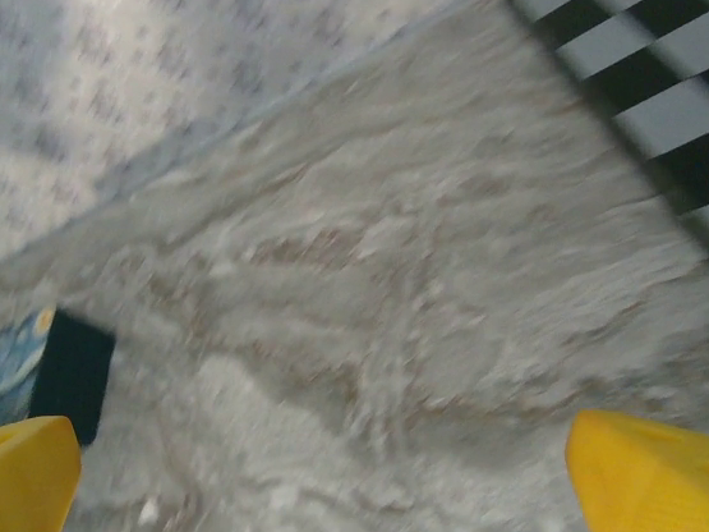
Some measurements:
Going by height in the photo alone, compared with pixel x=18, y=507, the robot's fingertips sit higher.
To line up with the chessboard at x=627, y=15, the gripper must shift right.
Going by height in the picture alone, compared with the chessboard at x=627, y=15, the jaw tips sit lower.
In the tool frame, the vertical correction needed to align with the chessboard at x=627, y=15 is 7.3 centimeters up.
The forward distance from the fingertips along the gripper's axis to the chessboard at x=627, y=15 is 29.2 centimeters.
